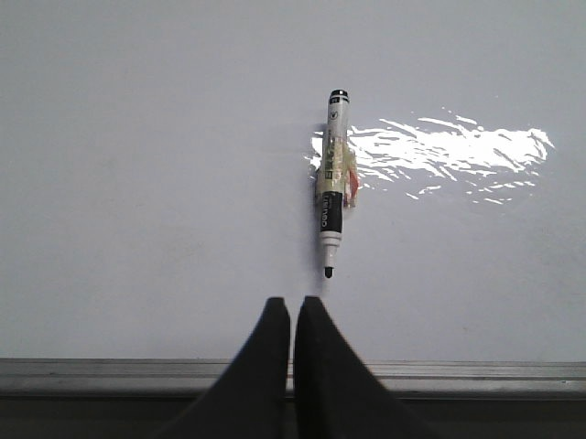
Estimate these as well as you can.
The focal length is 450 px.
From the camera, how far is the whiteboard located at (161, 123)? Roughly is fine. About 35 cm.
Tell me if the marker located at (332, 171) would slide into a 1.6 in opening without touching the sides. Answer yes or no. Yes.
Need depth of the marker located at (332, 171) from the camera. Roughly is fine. About 31 cm.
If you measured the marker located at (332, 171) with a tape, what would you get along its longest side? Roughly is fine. About 13 cm.
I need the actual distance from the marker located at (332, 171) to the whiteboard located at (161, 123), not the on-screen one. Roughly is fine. About 14 cm.
